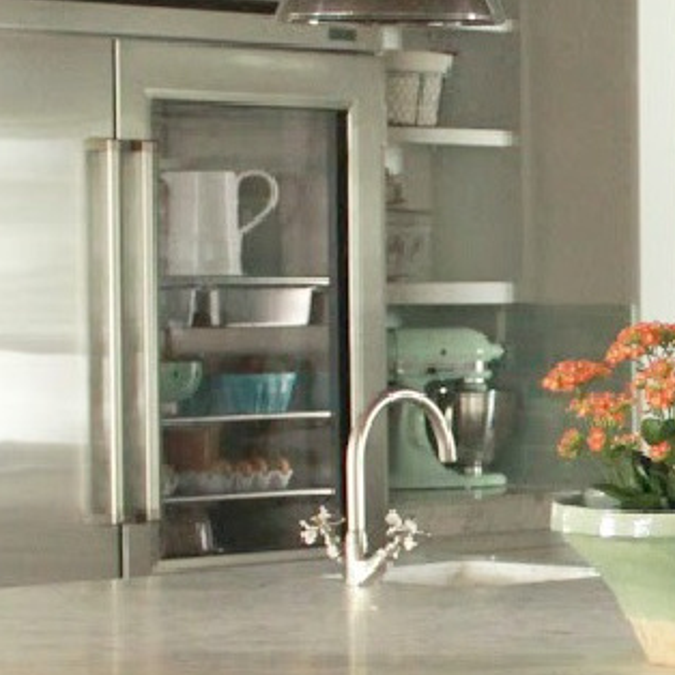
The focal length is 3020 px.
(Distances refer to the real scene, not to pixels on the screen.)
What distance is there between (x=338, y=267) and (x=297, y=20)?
2.13 metres

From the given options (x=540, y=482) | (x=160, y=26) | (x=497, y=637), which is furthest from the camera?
(x=540, y=482)

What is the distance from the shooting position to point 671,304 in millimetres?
6516

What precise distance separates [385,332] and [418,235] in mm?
554

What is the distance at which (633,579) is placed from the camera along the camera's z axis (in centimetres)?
311

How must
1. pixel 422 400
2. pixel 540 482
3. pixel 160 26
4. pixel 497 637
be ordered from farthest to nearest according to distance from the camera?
pixel 540 482, pixel 160 26, pixel 422 400, pixel 497 637

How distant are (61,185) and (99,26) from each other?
0.30 meters

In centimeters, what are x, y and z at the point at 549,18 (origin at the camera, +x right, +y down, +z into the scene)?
(46, -69, 656)

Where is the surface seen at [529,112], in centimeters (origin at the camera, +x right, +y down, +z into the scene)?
(42, -49, 659)

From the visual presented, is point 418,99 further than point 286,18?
Yes

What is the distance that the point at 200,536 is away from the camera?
222 inches

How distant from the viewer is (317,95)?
19.0ft

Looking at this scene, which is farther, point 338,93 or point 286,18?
point 338,93

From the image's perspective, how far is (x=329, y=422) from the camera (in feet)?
19.2

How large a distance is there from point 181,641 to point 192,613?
0.32 metres

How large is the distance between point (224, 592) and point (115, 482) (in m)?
1.43

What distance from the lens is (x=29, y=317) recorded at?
17.4 ft

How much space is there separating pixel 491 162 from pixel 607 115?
29 centimetres

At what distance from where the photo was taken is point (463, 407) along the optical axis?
627 centimetres

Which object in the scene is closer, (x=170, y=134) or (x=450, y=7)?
(x=450, y=7)

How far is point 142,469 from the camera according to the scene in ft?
17.9

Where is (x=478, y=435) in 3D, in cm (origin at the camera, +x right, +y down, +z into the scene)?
(29, 20, 630)

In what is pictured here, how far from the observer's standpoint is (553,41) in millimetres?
6557
